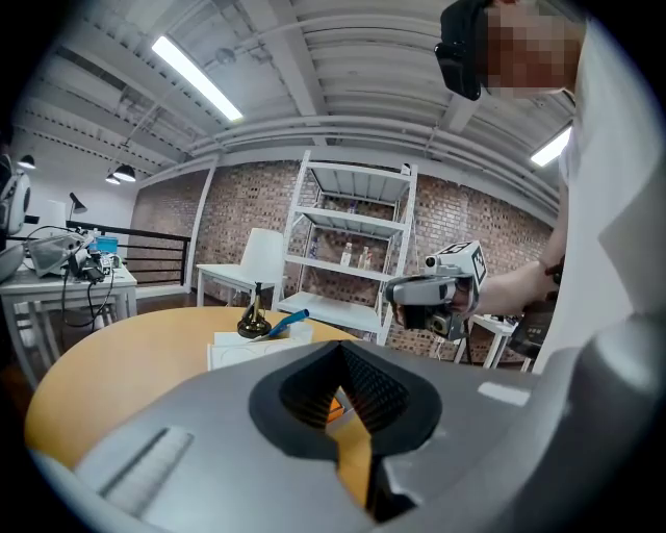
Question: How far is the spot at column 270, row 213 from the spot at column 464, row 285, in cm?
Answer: 204.3 cm

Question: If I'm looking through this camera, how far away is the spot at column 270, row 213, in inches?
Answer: 72.3 in

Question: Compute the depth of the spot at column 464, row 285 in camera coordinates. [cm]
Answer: 18.3 cm

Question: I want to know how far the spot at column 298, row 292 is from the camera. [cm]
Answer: 171.2 cm

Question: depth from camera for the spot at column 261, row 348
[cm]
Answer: 32.5 cm

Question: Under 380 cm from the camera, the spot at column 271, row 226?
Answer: yes

